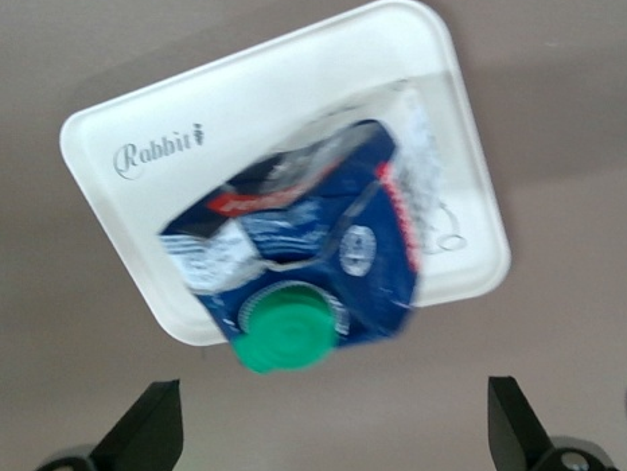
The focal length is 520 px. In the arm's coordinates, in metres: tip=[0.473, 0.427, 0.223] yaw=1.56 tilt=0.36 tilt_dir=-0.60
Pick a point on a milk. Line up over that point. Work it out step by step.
Milk: at (299, 249)
Where the gripper would land: (415, 156)
Gap right in the image ≈ -0.009 m
Gap up in the image ≈ 0.046 m (as if seen from straight overhead; perspective puts the point's pixel below the landing spot)
Image right, in the arm's axes = (cos(yaw), sin(yaw)) = (cos(1.56), sin(1.56)) = (0.011, 1.000)
Image up, in the arm's axes = (-sin(yaw), cos(yaw)) = (-1.000, 0.011)
Move = gap right × image right + gap up × image up = -0.009 × (0.011, 1.000) + 0.046 × (-1.000, 0.011) = (-0.046, -0.008) m
Target = tip + move = (0.473, 0.427) + (-0.046, -0.008) = (0.427, 0.419) m
Distance to move = √((-0.046)² + (-0.008)²) = 0.047 m
Already lined up (within 0.02 m)? 0.047 ≥ 0.02, so no
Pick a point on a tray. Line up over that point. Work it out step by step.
Tray: at (272, 101)
Where the gripper would land: (415, 156)
Gap right in the image ≈ -0.096 m
Gap up in the image ≈ 0.037 m
Image right, in the arm's axes = (cos(yaw), sin(yaw)) = (cos(1.56), sin(1.56)) = (0.011, 1.000)
Image up, in the arm's axes = (-sin(yaw), cos(yaw)) = (-1.000, 0.011)
Move = gap right × image right + gap up × image up = -0.096 × (0.011, 1.000) + 0.037 × (-1.000, 0.011) = (-0.038, -0.096) m
Target = tip + move = (0.473, 0.427) + (-0.038, -0.096) = (0.435, 0.331) m
Distance to move = √((-0.038)² + (-0.096)²) = 0.103 m
Already lined up (within 0.02 m)? 0.103 ≥ 0.02, so no
